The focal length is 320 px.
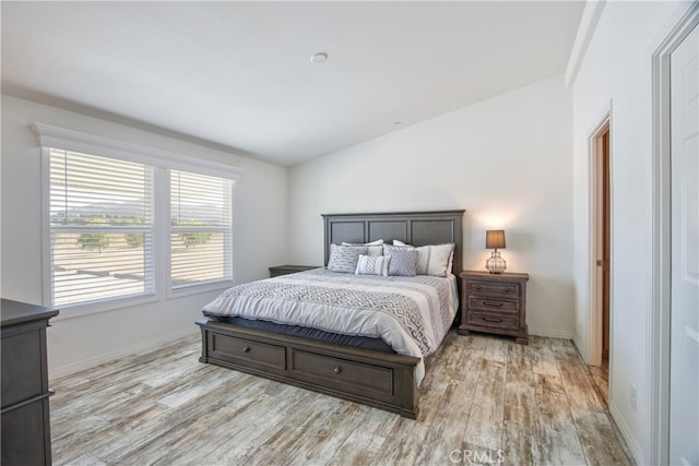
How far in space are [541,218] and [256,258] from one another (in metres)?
3.98

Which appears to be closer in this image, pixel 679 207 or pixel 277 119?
pixel 679 207

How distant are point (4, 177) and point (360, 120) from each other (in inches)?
135

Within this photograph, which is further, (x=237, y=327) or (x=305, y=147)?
(x=305, y=147)

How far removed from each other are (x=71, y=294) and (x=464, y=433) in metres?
3.44

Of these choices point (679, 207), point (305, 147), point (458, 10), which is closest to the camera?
point (679, 207)

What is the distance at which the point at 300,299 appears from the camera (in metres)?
2.72

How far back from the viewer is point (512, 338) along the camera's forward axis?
3789 millimetres

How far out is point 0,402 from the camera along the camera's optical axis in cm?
121

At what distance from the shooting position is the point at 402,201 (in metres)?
4.75

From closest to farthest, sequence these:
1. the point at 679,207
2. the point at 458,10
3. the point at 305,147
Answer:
1. the point at 679,207
2. the point at 458,10
3. the point at 305,147

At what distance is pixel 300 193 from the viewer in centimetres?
561

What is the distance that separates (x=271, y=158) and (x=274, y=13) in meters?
3.09

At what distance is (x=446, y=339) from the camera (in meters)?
3.77

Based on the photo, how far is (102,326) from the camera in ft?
10.4

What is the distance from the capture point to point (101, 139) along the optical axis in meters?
3.07

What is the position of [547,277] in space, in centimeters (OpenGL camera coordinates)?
(240, -54, -392)

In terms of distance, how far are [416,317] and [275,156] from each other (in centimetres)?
354

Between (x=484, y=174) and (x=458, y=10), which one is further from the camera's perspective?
(x=484, y=174)

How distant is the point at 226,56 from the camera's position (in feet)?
8.17

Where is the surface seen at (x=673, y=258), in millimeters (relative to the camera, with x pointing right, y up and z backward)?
(1481, -115, -1480)

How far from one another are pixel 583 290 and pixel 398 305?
2.11 m

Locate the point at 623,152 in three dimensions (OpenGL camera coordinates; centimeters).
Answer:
(169, 50, -200)
